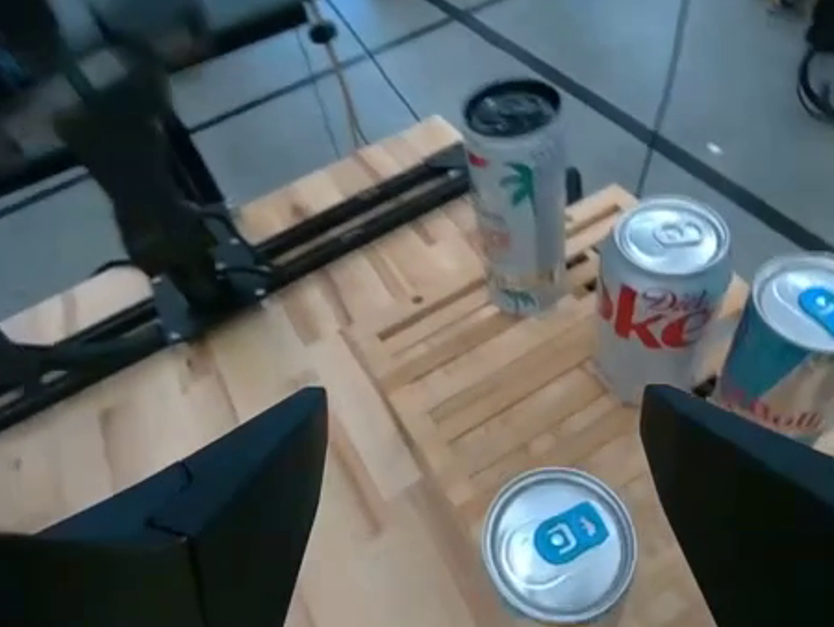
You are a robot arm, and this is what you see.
**How much does the wrist need to advance for the fingertips to be even with the silver can near (664, 253)? (in inches) Answer in JSON.**
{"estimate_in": 7.4}

**left or right for the silver can near (664, 253)
Answer in JSON.**
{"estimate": "right"}

